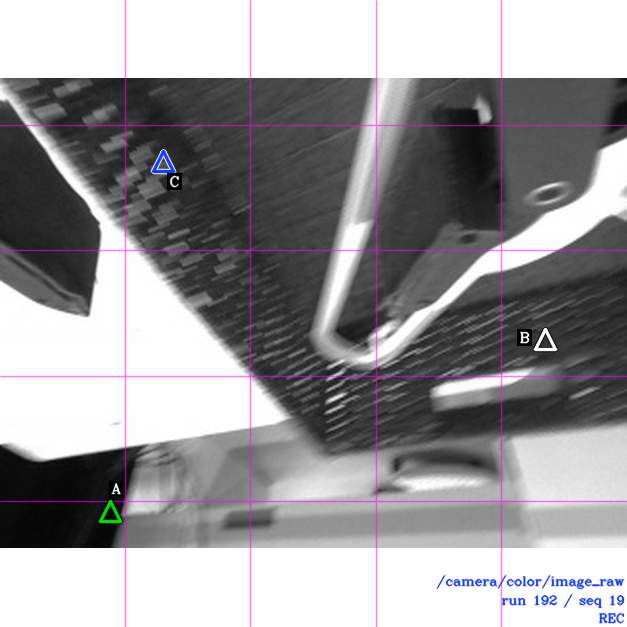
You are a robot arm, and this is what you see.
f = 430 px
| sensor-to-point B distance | 32.3 cm |
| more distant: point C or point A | point A |
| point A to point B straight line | 157.1 cm |
